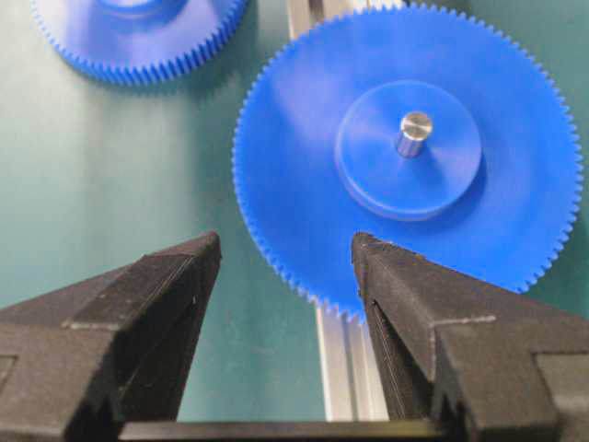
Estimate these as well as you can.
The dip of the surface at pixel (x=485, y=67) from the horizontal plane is 2 degrees.
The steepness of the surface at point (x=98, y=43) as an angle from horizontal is 4 degrees.
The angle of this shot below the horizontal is 73 degrees.
